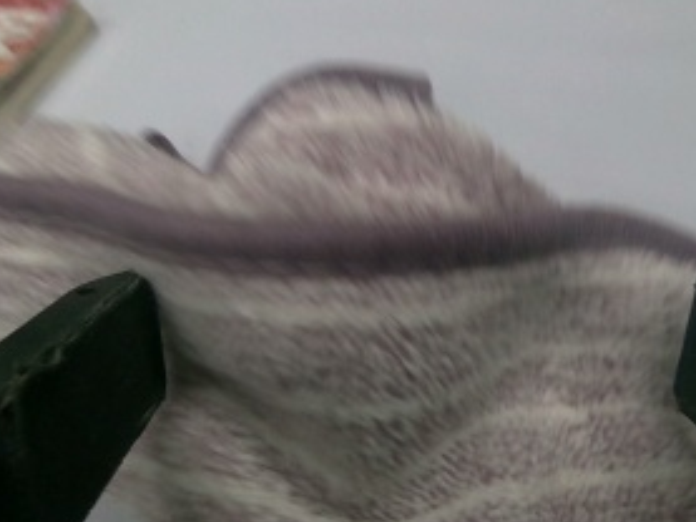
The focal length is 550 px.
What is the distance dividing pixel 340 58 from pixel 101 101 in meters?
0.089

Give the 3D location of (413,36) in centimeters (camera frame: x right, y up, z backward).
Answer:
(2.5, 8.5, -20.8)

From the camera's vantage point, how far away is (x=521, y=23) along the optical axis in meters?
0.206

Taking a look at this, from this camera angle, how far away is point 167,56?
216 mm

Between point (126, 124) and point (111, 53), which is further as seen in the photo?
point (111, 53)

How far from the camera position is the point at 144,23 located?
22.9 cm

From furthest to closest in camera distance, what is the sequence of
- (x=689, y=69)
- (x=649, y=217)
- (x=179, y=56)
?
1. (x=179, y=56)
2. (x=689, y=69)
3. (x=649, y=217)

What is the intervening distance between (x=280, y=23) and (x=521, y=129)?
108 millimetres

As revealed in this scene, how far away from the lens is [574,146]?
0.169 metres

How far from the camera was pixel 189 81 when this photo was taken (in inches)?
8.10

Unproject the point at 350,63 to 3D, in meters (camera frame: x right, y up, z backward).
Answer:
(0.001, 0.072, -0.202)

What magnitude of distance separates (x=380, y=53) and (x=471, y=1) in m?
0.047

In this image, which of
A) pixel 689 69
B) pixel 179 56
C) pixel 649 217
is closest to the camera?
pixel 649 217

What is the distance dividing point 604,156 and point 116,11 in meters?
0.204

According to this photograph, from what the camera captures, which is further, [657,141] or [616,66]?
[616,66]

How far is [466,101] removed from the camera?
7.32 inches

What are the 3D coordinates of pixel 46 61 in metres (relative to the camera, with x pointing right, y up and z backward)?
(-0.119, 0.079, -0.222)

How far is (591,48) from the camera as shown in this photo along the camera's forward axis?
0.194 meters

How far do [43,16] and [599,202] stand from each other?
22.9 centimetres

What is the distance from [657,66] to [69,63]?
0.219m

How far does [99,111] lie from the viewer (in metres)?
0.202

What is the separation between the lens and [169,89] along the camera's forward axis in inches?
8.05
